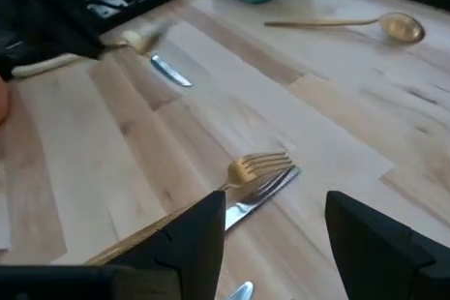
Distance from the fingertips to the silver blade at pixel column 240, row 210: 0.151 meters.
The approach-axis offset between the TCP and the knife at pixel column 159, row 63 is 0.367 meters.
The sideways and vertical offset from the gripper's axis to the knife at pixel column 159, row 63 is 0.142 meters left and 0.014 meters up.
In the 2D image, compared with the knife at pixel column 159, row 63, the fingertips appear lower.
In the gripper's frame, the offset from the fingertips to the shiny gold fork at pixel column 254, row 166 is 0.008 meters left, 0.051 meters down and 0.148 meters forward.
